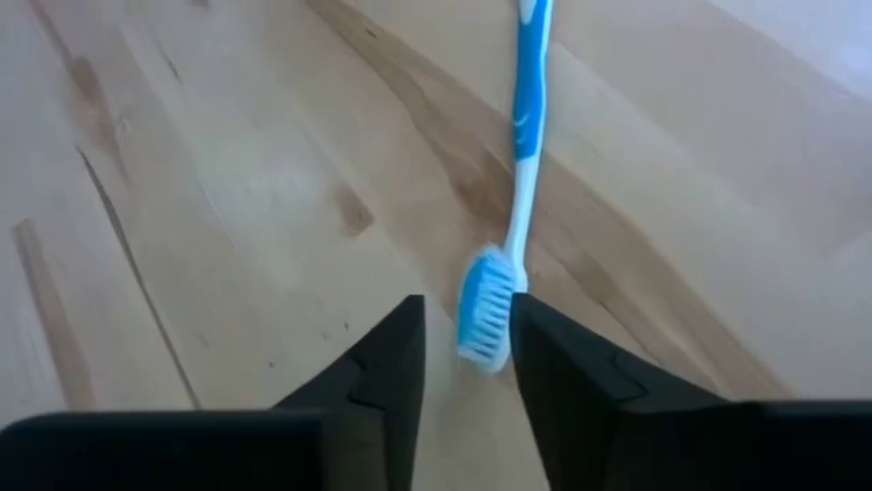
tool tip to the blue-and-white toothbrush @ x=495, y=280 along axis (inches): 1
